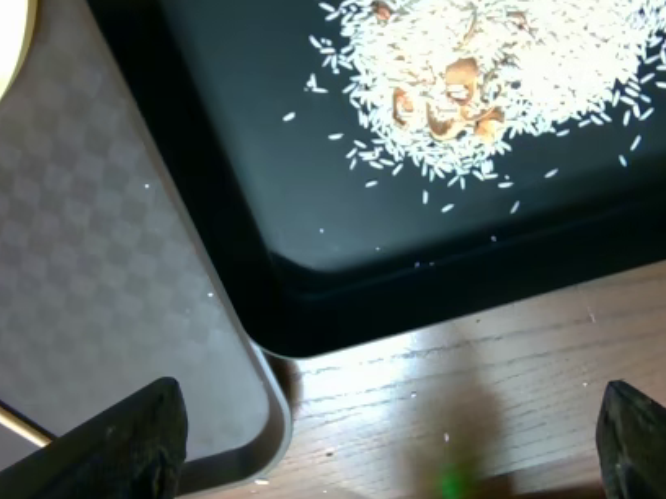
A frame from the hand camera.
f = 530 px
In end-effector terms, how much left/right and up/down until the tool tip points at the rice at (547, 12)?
Right 66 mm; up 64 mm.
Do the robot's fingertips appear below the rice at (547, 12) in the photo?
Yes.
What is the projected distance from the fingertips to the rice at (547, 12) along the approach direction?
165 mm.
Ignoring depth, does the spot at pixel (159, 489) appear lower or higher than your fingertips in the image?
Lower.
